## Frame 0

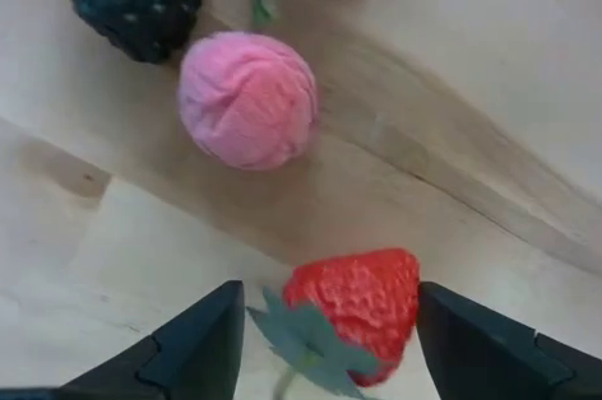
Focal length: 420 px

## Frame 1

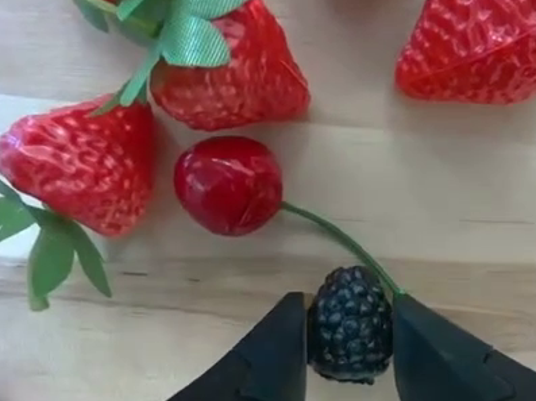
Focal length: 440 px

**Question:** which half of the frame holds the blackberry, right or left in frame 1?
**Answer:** Right

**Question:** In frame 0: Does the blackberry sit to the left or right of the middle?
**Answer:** Left

